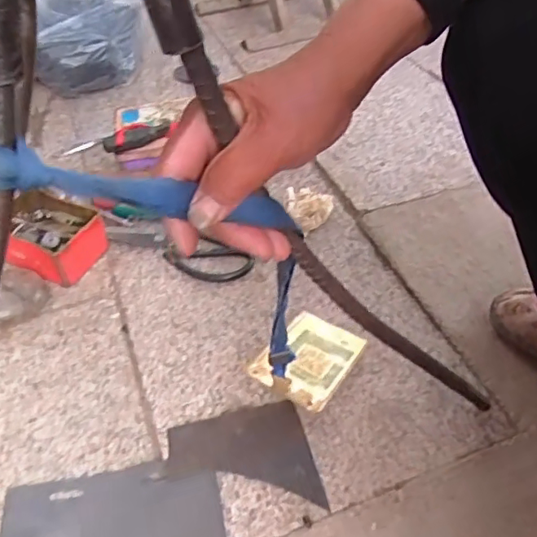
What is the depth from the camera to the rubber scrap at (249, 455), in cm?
46.6
